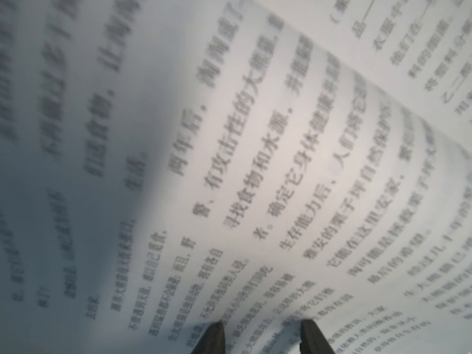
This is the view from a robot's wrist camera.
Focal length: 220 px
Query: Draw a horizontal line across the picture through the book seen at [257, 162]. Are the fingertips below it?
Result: yes
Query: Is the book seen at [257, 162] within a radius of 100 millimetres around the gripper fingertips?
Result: yes
